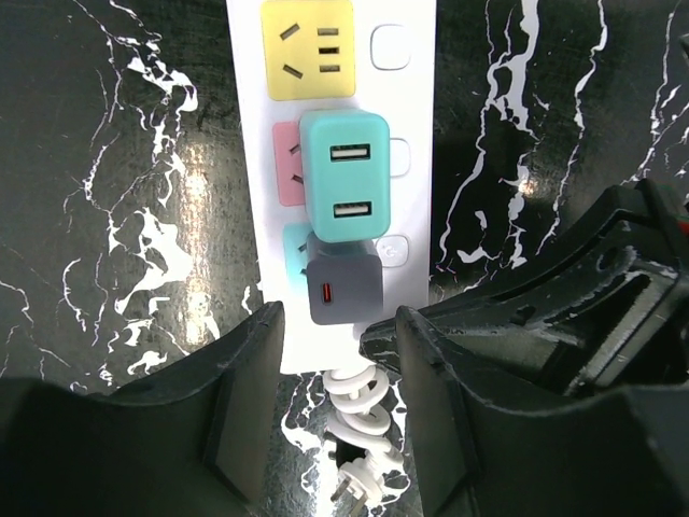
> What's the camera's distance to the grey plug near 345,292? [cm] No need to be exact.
16 cm
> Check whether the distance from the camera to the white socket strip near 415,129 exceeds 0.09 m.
yes
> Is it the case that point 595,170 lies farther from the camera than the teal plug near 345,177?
yes
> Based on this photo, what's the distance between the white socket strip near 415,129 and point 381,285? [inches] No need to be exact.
3 in
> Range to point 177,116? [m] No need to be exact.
0.19 m
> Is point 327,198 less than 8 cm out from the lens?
no
